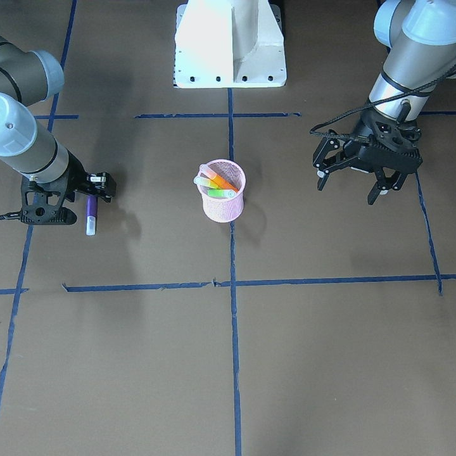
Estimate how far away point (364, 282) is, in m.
0.850
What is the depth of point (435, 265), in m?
0.873
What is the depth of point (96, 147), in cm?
94.5
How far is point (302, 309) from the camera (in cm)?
81.8
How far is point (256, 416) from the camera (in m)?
0.743
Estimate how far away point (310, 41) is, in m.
1.105
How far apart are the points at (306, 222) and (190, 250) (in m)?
0.240
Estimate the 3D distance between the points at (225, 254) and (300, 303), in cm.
17.4
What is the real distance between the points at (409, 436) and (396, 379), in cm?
9.1
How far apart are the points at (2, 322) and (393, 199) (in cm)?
79.1
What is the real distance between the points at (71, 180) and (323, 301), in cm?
49.2
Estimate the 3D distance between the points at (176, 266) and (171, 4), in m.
0.717
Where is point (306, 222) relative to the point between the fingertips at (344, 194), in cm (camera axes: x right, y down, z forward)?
-5.0, 4.6, 14.0
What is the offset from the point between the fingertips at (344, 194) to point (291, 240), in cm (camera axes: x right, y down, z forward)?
-8.2, 8.2, 12.8
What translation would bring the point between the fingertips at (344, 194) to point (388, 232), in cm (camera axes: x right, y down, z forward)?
11.7, 6.5, 14.5
